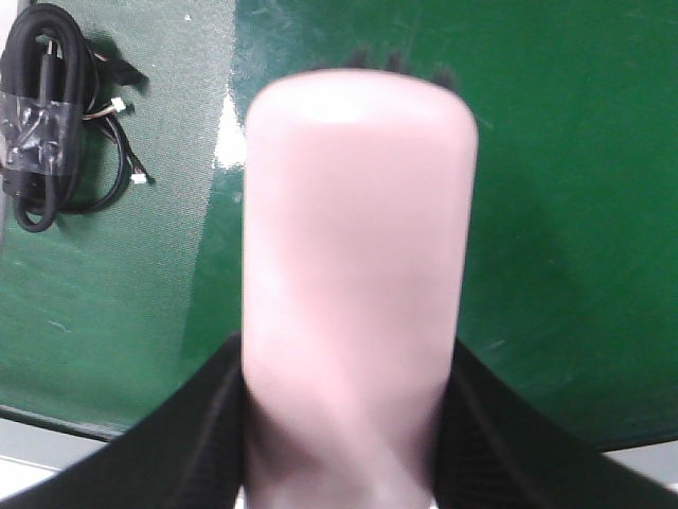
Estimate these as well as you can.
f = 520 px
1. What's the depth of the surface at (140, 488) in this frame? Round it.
Around 6 cm.
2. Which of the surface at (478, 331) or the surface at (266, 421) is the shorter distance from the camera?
The surface at (266, 421).
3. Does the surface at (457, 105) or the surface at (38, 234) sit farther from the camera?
The surface at (38, 234).
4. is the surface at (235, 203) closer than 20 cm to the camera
No.
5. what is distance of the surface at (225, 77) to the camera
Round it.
Around 27 cm.
